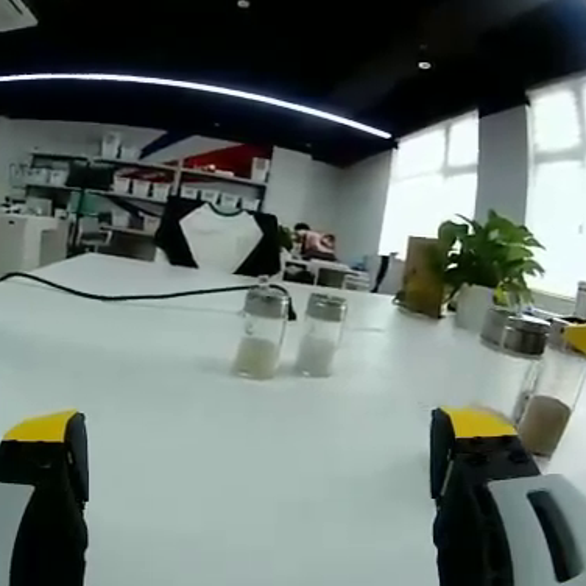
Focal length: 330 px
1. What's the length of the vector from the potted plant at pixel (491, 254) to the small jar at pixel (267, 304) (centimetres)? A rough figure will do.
82 centimetres
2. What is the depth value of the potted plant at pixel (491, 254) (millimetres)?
793 millimetres
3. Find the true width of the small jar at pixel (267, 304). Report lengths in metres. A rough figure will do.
0.04 metres
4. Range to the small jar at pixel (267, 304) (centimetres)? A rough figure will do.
32 centimetres
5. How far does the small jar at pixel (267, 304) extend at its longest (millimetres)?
95 millimetres
